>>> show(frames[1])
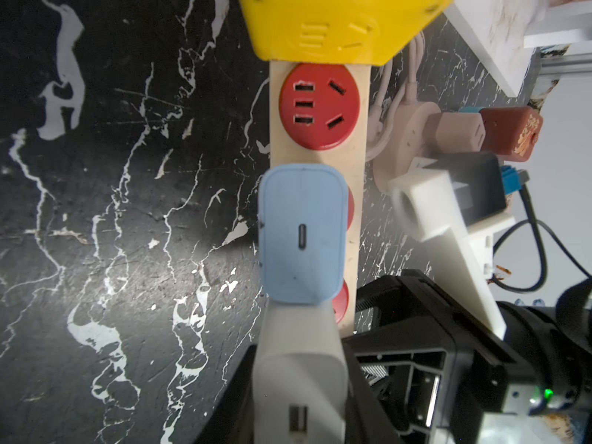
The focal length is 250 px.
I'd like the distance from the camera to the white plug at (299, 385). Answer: The white plug at (299, 385) sits 6.6 cm from the camera.
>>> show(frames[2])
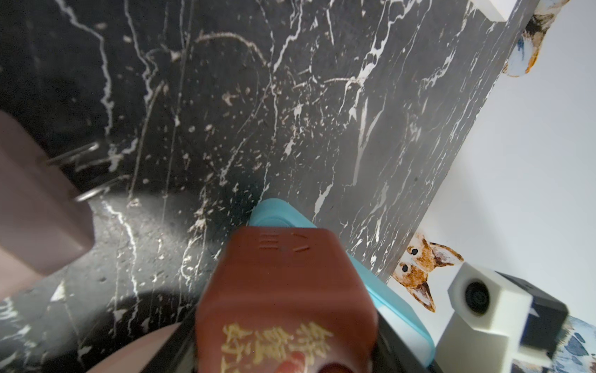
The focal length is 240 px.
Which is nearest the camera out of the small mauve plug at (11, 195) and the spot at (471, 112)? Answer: Between the small mauve plug at (11, 195) and the spot at (471, 112), the one that comes first in depth is the small mauve plug at (11, 195).
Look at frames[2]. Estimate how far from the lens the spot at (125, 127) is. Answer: The distance between the camera and the spot at (125, 127) comes out to 8.3 cm.
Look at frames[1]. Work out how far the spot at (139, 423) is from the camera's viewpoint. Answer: The photo places the spot at (139, 423) at a depth of 18.6 cm.
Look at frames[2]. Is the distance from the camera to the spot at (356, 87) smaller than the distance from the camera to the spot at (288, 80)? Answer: No.
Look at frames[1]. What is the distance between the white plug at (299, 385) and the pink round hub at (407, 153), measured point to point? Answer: A string stretched from the white plug at (299, 385) to the pink round hub at (407, 153) would measure 23.7 cm.
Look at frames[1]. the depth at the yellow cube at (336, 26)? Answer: The depth at the yellow cube at (336, 26) is 7.2 cm.
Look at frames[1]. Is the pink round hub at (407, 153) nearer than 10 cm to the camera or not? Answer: No.
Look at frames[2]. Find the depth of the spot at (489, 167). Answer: The z-distance from the camera to the spot at (489, 167) is 47.4 cm.
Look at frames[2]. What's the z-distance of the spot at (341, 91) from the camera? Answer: The range from the camera to the spot at (341, 91) is 15.6 cm.
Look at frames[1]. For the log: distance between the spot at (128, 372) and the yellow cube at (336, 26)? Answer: Between the spot at (128, 372) and the yellow cube at (336, 26), the distance is 21.6 cm.
